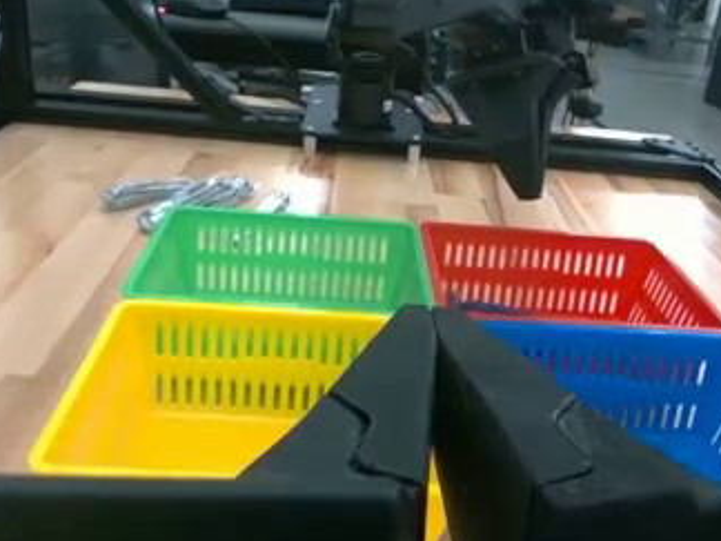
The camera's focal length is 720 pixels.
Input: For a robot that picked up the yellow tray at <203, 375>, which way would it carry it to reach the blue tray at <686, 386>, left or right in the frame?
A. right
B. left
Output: A
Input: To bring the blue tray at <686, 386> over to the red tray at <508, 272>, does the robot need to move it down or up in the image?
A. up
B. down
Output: A
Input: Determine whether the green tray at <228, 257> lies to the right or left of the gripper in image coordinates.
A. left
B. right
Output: A
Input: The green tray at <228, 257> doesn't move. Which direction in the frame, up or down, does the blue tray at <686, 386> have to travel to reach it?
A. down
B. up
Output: B
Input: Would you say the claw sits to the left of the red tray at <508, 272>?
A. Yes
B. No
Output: A
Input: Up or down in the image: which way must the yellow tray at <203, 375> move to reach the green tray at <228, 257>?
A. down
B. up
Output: B
